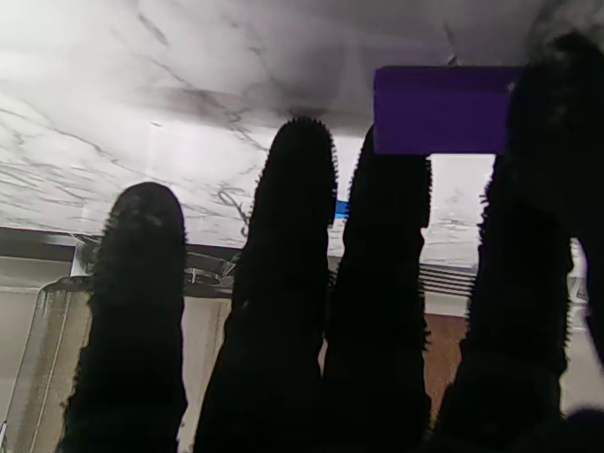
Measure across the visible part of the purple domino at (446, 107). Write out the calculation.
Actual size ~ 1.9 cm
Edge pixels: (446, 67), (446, 153)
Size in the image = 153 - 67 = 86 px
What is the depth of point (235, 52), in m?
0.10
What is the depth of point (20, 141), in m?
0.17
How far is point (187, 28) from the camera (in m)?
0.09
